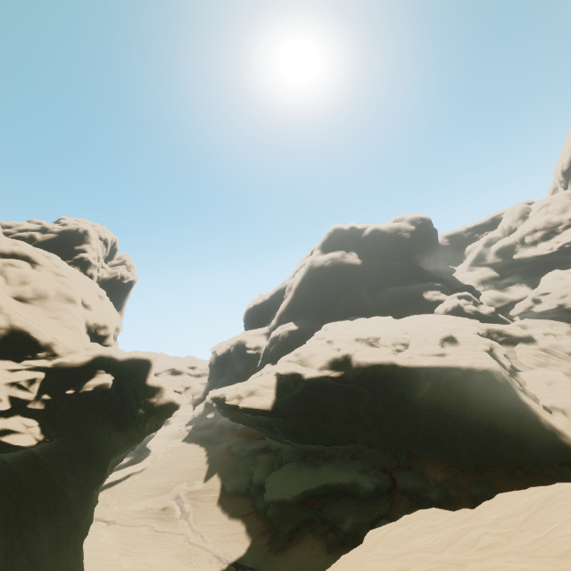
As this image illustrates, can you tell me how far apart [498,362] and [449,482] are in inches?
532

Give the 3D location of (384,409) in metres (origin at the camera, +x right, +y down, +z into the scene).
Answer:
(10.06, 12.61, 29.14)

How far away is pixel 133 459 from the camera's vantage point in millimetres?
50312

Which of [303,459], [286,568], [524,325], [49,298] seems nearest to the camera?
[49,298]

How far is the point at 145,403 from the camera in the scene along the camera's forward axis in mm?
23000

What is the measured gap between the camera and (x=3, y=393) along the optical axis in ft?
56.7

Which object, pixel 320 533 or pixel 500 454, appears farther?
pixel 320 533

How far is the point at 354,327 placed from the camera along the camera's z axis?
1682 inches

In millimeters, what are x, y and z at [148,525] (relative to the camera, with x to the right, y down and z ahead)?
(-17703, 30967, 36906)

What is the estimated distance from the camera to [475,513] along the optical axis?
12.2m

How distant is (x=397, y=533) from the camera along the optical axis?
43.4 feet

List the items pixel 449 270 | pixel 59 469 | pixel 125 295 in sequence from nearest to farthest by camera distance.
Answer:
pixel 59 469
pixel 125 295
pixel 449 270

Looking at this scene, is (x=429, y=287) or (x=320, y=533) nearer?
(x=320, y=533)

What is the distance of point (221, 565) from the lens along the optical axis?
30719 millimetres

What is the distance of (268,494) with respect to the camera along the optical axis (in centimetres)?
3203

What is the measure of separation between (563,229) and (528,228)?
838 cm

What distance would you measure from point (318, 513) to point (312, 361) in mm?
16327

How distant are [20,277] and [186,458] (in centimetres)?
3985

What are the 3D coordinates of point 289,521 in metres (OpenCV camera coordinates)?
(0.46, 26.76, 32.38)

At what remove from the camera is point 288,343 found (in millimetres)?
59250

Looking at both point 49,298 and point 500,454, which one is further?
point 49,298

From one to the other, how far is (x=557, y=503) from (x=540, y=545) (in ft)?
7.15

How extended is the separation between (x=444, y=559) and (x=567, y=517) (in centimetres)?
446
